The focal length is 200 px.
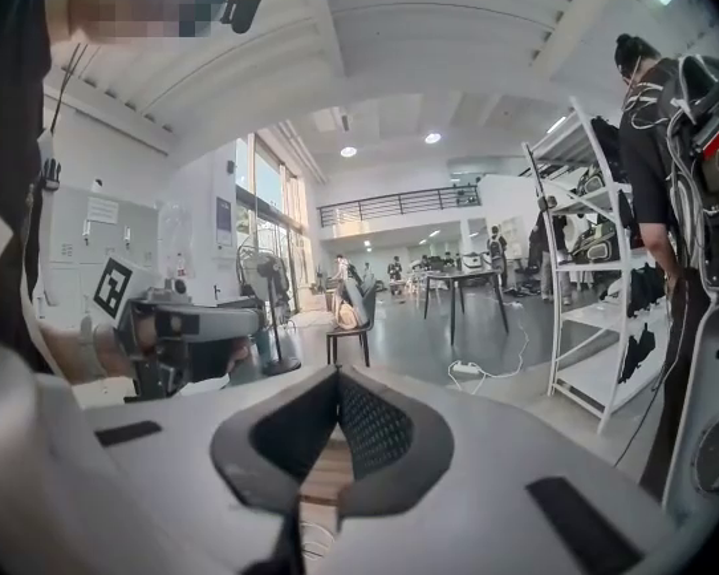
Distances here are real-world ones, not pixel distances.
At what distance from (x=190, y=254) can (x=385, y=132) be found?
18.485 feet

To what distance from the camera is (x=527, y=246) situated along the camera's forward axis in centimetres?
410.1

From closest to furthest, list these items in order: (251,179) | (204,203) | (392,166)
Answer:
(204,203) < (251,179) < (392,166)

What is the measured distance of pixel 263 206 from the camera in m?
3.562

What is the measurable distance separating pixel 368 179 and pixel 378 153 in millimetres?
947

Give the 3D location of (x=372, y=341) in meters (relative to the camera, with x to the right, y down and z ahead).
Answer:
(0.163, 0.690, 2.511)

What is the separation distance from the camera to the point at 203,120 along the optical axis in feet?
3.673

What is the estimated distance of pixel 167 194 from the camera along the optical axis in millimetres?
1300

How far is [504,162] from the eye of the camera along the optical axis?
5.101 m

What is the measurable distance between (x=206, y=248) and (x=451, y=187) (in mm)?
6333

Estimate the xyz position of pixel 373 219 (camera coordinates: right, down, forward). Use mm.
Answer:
(422, -1954, 5575)

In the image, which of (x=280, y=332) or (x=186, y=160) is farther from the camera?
(x=280, y=332)

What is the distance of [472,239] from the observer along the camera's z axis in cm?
556.6

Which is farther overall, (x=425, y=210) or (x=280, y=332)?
(x=425, y=210)

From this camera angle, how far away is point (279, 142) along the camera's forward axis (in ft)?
12.931

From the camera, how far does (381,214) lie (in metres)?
5.564

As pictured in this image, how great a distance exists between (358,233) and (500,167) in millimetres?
5186

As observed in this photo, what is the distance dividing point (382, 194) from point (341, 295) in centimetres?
482.2

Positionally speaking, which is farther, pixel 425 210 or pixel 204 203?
pixel 425 210

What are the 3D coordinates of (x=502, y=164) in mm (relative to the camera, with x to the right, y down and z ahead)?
(4777, -3885, 5120)

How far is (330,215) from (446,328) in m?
4.514

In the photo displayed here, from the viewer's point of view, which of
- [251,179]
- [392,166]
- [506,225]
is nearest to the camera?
[251,179]

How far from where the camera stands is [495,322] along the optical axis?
7.902 feet
